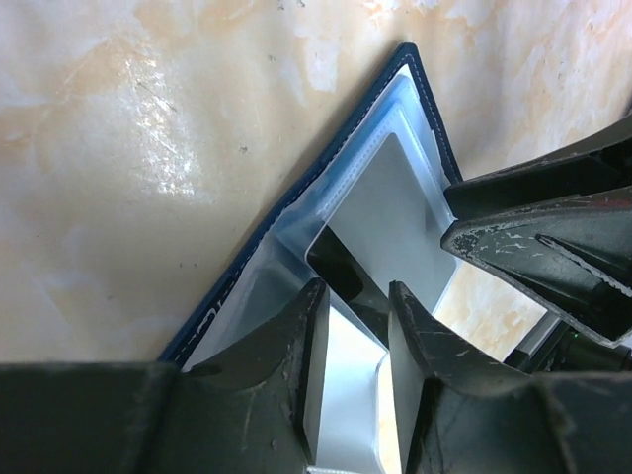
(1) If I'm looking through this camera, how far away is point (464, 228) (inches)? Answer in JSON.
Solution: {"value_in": 6.3}
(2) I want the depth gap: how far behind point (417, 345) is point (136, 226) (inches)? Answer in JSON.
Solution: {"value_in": 0.9}
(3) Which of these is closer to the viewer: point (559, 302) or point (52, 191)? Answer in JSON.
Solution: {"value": "point (52, 191)"}
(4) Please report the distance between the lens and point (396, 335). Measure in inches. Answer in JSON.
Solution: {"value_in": 4.4}
